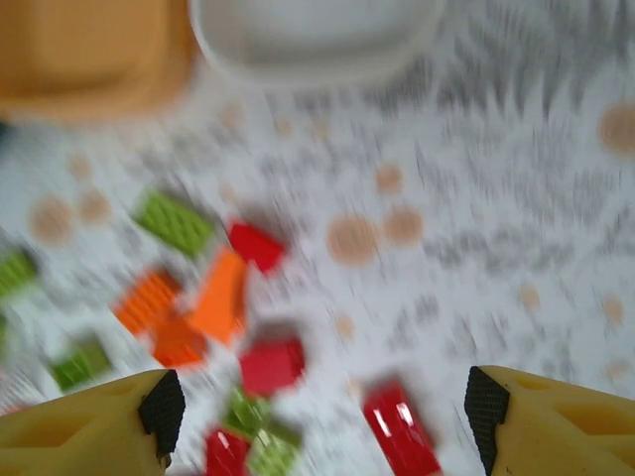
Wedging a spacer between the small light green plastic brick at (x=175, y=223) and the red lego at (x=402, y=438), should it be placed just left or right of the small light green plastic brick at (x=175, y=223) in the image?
Right
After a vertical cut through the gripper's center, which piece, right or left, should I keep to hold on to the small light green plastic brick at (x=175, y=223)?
Left
